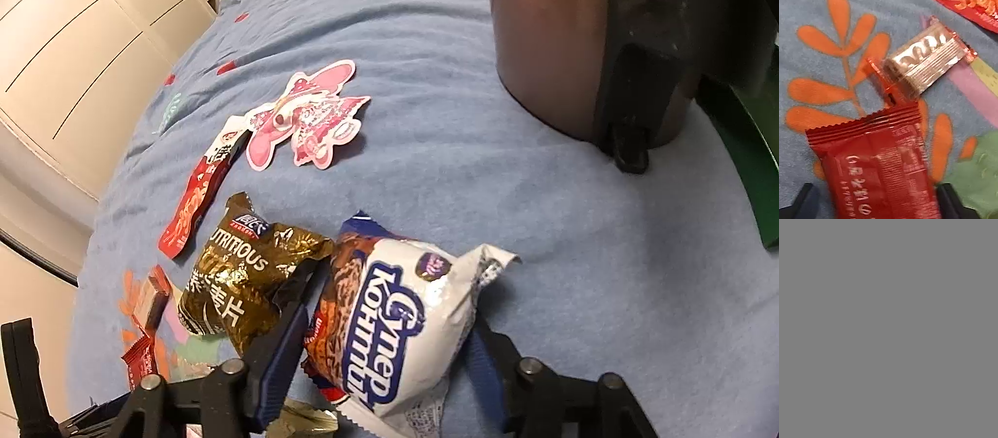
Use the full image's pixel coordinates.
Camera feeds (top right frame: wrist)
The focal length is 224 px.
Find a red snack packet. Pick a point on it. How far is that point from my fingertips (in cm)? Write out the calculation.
Where the fingertips would meet: pixel (875, 188), depth ≈ 13.1 cm
Red snack packet: pixel (889, 204), depth ≈ 9.0 cm
Forward = object depth - fingertip depth = 9.0 - 13.1 = -4.1 cm
Right of the fingertips ≈ 0.6 cm
Down from the fingertips ≈ -0.3 cm
Straight-line distance = √(forward² + right² + down²) = √((-4.1)² + 0.6² + (-0.3)²) = 4.2 cm
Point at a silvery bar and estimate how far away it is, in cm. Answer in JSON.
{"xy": [925, 59], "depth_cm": 10.8}
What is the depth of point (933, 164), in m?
0.106
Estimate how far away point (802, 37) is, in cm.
11.3
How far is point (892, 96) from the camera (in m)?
0.110
